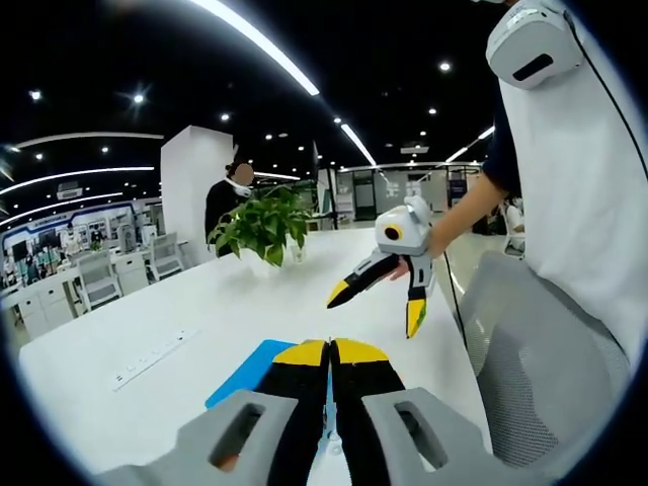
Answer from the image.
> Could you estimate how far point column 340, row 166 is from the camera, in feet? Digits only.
18.1
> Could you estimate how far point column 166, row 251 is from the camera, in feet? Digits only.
7.3
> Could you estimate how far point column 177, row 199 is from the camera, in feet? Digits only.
9.0
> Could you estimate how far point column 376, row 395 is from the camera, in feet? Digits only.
0.2
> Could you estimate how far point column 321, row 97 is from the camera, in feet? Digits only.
9.8
